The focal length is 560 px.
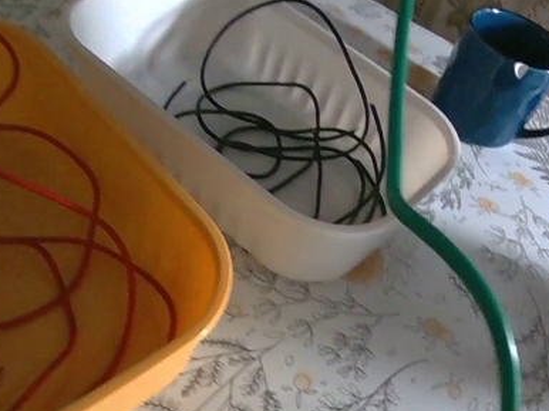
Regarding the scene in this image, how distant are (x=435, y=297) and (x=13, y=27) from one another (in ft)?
0.957

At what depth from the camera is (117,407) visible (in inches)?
8.79

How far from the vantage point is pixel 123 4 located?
0.385 meters

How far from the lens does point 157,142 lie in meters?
0.311

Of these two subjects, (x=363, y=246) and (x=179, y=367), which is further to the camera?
(x=363, y=246)

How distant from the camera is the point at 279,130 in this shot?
410 mm

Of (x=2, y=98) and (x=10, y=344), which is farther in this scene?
(x=2, y=98)

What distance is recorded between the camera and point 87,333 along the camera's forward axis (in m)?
0.275

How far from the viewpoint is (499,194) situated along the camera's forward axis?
1.418ft

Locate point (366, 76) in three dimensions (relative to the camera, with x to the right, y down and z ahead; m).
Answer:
(0.064, -0.089, 0.388)

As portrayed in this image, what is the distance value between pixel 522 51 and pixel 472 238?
0.617ft

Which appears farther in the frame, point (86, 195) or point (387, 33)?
point (387, 33)

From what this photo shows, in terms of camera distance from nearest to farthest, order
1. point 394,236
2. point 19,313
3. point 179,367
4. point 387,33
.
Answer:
point 179,367
point 19,313
point 394,236
point 387,33

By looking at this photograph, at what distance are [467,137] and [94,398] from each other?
1.235 ft

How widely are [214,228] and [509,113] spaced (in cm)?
29.8

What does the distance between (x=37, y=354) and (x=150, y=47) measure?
247mm

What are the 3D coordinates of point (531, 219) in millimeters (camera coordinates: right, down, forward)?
(202, 11, 420)

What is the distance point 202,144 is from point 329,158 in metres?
0.127

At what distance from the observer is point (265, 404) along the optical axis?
27.2cm

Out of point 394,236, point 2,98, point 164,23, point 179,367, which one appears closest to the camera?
point 179,367

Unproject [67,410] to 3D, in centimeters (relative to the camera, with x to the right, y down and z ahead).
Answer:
(-7.0, 7.0, 19.0)

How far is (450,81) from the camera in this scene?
0.460 m

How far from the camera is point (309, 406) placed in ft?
0.905
